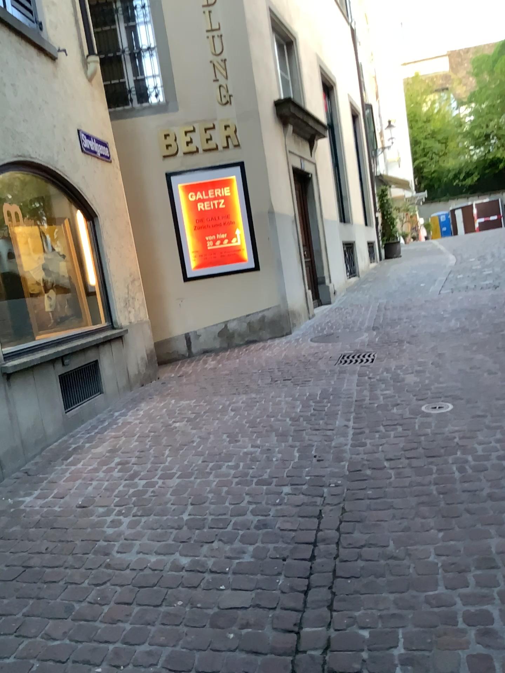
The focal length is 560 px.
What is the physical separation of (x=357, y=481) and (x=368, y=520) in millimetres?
418

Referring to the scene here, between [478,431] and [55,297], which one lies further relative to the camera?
[55,297]

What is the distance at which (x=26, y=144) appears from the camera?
4.32 meters

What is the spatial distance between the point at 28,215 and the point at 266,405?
93.2 inches

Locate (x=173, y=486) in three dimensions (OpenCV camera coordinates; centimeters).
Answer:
(-43, 88, 314)

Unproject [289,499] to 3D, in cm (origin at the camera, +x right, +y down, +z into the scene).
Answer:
(19, 86, 284)

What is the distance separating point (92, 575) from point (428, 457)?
183 cm

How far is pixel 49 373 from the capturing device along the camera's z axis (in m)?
4.21

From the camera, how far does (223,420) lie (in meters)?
4.24

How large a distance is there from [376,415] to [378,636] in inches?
86.3

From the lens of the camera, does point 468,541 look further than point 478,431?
No

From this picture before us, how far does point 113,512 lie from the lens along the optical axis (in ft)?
9.51

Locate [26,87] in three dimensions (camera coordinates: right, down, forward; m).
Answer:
(-1.74, -1.88, 4.36)

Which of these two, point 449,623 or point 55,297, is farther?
point 55,297

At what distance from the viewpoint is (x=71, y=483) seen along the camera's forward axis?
131 inches

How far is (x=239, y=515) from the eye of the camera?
8.95 ft

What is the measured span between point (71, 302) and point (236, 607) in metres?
3.37

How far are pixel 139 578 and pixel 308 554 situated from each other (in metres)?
0.70

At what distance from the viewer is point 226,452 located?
3582mm

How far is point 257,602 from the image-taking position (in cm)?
208

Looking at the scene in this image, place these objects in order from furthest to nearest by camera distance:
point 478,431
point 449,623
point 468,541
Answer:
point 478,431 → point 468,541 → point 449,623

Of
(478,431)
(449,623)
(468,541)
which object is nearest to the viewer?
(449,623)

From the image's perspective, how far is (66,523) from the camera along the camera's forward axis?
2.84 metres
